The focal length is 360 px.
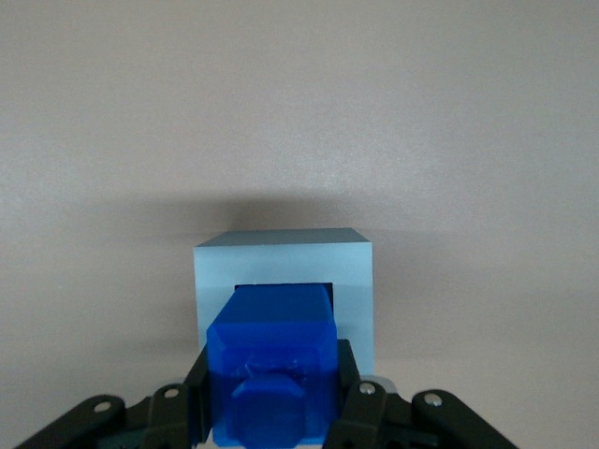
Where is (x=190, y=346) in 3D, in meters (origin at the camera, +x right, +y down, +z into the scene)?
(-0.084, 0.090, 0.267)

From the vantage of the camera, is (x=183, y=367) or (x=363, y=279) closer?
(x=363, y=279)

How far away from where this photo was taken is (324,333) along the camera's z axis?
4.89 inches

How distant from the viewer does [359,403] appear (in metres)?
0.098

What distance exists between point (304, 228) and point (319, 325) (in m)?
0.137

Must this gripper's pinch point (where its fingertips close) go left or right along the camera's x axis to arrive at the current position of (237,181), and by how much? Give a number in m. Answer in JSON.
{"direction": "left", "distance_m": 0.038}

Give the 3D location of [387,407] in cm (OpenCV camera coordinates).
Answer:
(2.4, 5.3, 10.4)

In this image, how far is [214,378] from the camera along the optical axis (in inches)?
4.74

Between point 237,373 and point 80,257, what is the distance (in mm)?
202

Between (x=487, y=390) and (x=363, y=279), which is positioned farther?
(x=487, y=390)

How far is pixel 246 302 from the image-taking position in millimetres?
154

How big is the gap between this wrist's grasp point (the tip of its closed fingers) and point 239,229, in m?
0.122

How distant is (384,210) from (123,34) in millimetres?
221

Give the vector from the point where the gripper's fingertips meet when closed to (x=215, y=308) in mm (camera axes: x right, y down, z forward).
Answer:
(-35, -11, 28)

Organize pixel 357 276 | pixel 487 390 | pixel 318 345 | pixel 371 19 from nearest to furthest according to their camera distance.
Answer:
pixel 318 345, pixel 357 276, pixel 371 19, pixel 487 390

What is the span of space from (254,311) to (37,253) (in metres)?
0.213

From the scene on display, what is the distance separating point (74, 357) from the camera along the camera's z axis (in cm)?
26.7

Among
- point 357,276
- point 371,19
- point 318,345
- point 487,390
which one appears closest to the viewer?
point 318,345

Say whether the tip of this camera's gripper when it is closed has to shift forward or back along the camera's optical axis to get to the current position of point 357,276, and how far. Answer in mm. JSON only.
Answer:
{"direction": "forward", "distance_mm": 28}

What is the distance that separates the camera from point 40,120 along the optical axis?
0.253 m

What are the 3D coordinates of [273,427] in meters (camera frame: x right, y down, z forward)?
(-0.010, 0.065, 0.114)

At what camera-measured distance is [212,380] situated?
121 mm

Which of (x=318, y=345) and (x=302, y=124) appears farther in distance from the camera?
(x=302, y=124)

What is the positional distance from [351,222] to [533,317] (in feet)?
0.506

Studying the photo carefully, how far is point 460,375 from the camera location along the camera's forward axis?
0.269 metres

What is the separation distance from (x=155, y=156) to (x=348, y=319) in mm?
176

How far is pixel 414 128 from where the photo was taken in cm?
25.4
